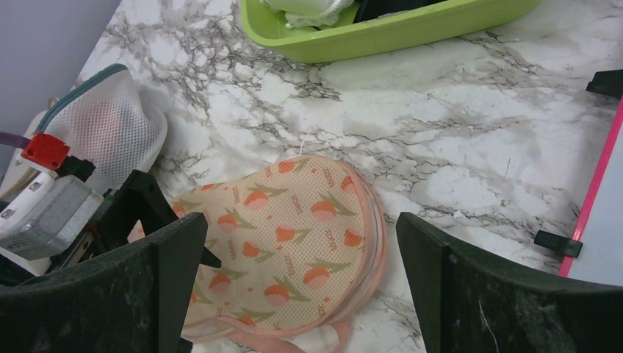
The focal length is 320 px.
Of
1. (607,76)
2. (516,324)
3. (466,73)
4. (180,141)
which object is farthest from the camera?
(180,141)

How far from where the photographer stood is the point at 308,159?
36.0 centimetres

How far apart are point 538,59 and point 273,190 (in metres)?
0.308

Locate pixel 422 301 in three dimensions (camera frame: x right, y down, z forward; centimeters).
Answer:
(4.0, 4.5, 11.6)

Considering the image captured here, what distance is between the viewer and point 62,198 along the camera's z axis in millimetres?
182

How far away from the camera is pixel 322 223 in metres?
0.336

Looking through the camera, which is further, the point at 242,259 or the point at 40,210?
the point at 242,259

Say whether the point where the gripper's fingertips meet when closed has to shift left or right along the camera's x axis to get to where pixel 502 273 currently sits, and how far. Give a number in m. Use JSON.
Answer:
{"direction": "right", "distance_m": 0.052}

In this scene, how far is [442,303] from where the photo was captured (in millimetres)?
97

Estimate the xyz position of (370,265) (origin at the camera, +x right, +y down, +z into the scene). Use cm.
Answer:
(5.6, 8.5, 31.2)

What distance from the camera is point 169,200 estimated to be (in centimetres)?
45.9

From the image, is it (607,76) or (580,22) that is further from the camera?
(580,22)

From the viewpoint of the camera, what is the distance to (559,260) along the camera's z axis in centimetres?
27.5

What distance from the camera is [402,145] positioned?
35.1 centimetres

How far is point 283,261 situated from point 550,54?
0.345m

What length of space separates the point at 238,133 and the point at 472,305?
399 millimetres

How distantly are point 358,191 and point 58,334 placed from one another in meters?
0.276

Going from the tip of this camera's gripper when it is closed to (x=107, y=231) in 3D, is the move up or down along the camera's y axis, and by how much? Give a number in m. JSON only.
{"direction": "down", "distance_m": 0.021}

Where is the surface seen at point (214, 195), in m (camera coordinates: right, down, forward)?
(-0.123, 0.020, 0.395)

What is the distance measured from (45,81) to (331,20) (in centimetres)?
59.6

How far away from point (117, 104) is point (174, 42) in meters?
0.186

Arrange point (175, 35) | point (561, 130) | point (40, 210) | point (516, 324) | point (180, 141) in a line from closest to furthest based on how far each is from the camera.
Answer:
point (516, 324), point (40, 210), point (561, 130), point (180, 141), point (175, 35)

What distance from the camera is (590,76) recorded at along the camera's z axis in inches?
11.75

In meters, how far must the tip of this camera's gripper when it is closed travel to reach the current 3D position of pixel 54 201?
0.143

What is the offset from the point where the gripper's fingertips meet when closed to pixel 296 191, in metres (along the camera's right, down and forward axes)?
(-0.013, -0.004, 0.205)

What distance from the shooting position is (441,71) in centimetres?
35.4

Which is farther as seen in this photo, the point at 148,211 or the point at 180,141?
the point at 180,141
